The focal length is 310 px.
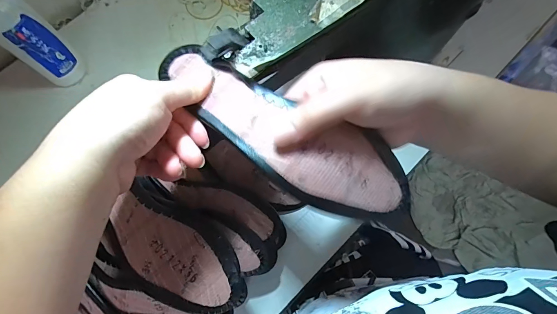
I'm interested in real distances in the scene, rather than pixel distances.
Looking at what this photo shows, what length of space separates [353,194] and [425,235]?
107.7 cm

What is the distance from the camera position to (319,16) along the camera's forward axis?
0.284 metres

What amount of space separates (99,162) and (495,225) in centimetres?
136.3

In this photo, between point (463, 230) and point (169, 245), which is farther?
point (463, 230)

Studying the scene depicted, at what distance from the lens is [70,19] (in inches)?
18.88

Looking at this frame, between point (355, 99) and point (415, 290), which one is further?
point (415, 290)

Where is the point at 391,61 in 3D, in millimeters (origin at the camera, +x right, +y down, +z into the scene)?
(82, -68, 227)

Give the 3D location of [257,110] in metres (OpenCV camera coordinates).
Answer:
(-0.016, -0.036, 0.241)

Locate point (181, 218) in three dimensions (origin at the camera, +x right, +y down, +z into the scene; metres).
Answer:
(-0.095, 0.060, 0.311)

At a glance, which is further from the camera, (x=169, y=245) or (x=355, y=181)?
(x=169, y=245)

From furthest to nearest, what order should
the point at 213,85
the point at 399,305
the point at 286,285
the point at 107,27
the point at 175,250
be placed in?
the point at 107,27 → the point at 286,285 → the point at 175,250 → the point at 213,85 → the point at 399,305

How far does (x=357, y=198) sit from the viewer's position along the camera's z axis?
0.235 m

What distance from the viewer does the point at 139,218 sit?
12.09 inches

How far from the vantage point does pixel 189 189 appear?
35.7 centimetres

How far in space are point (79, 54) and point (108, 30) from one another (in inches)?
2.22

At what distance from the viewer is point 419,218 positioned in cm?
117.1

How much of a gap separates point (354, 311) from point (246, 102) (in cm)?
18.2

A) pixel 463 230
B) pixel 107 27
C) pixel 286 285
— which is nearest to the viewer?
pixel 286 285

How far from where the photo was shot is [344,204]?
0.763ft

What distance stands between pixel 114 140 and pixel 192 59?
11.4 centimetres

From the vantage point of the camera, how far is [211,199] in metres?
0.351

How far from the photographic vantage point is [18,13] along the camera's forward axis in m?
0.339

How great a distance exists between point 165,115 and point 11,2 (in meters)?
0.272
